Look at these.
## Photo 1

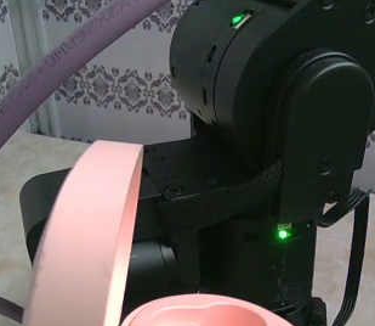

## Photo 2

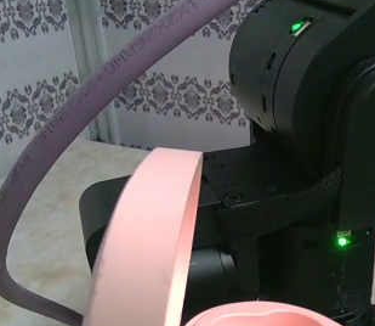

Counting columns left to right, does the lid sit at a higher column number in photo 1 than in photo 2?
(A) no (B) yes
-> A
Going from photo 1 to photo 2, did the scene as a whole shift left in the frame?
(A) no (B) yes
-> A
